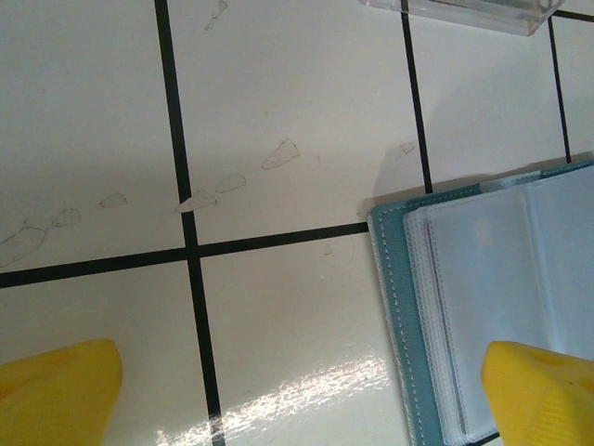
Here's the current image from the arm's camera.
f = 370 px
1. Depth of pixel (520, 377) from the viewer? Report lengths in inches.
~3.1 inches
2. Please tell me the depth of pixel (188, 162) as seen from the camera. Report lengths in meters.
~0.117 meters
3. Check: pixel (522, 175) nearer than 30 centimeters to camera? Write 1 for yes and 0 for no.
1
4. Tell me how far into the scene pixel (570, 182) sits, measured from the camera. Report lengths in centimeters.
~18.3 centimeters
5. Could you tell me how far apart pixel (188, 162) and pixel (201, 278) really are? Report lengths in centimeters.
~3.7 centimeters
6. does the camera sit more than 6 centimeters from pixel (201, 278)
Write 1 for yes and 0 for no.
1
